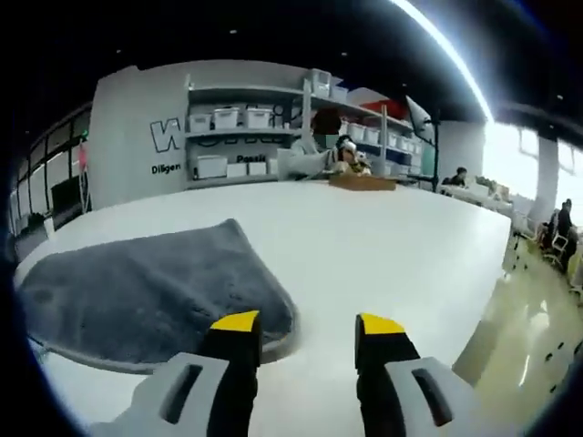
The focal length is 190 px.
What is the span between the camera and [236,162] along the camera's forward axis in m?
2.56

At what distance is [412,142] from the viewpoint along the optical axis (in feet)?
10.80

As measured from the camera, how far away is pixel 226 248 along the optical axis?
303mm

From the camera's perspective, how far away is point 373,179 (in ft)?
3.23

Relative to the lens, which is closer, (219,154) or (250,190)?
(250,190)

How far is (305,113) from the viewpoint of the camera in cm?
213.3

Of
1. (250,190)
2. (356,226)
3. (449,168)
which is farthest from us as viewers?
(449,168)

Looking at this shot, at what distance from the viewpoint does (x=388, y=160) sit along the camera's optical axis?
11.201 feet

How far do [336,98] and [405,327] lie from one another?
3003 mm

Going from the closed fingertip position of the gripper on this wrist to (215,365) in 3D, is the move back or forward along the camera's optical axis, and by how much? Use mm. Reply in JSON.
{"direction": "back", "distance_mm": 67}

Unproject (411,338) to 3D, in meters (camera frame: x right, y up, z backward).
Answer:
(0.107, -0.109, -0.143)

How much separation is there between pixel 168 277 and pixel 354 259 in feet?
0.92

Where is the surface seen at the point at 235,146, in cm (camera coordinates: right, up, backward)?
(-93.8, 115.4, -246.5)

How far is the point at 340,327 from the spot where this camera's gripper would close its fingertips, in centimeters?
6.5

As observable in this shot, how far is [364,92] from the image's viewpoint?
3.20 m

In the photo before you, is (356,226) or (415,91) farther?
(415,91)

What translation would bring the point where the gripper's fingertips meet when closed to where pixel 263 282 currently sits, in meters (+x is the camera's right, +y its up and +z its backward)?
(-0.057, -0.012, -0.096)

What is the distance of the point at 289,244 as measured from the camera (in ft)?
1.14

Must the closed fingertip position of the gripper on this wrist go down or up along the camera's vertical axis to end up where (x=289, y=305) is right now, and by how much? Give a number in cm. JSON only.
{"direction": "down", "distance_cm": 2.8}

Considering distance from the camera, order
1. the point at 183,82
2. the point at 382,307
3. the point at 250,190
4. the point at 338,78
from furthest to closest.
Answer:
the point at 338,78 → the point at 183,82 → the point at 250,190 → the point at 382,307

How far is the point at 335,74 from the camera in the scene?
2.72 meters

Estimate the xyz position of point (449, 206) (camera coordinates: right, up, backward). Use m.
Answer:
(0.750, 0.106, -0.763)

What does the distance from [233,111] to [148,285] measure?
213.0 cm

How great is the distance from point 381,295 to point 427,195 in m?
1.13

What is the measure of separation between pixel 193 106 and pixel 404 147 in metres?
3.73

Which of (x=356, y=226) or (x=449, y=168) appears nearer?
(x=356, y=226)

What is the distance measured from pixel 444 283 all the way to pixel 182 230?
1.625 ft
